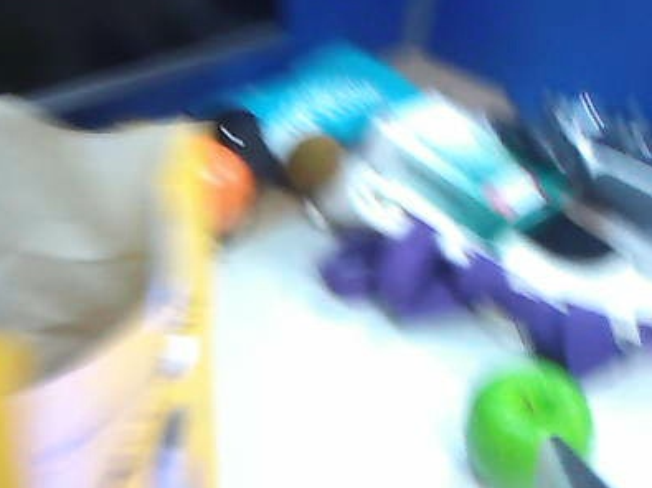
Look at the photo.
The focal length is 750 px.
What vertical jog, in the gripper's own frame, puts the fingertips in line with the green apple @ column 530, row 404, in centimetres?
down 28.2
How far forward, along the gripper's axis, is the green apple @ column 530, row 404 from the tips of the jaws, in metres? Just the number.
0.263
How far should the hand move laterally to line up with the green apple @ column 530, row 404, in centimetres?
right 13.4
